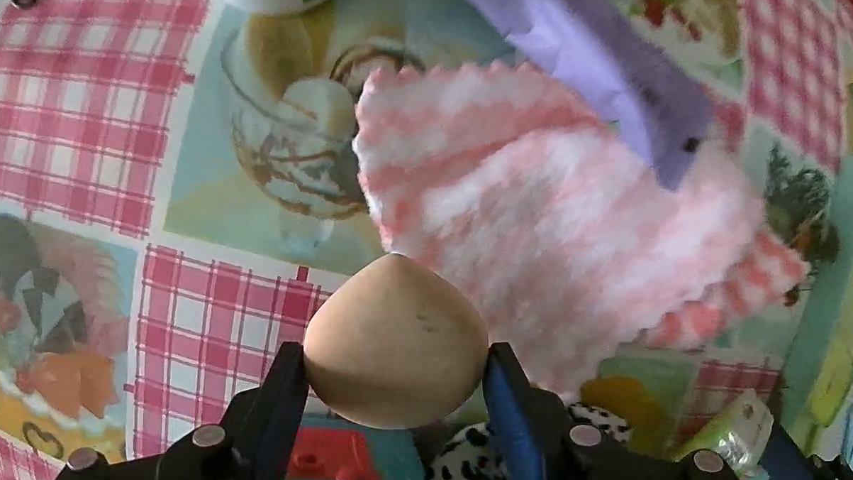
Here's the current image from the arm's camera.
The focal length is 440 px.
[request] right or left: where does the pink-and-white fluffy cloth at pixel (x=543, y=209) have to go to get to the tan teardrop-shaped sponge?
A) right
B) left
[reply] B
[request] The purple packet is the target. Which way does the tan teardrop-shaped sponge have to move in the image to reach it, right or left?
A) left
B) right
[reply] B
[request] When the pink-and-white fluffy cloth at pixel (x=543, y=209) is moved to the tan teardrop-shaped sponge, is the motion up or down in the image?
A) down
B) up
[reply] A
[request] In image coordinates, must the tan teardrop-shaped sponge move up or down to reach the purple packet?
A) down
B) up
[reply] B
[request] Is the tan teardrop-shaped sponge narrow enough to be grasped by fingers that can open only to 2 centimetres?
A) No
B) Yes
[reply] A
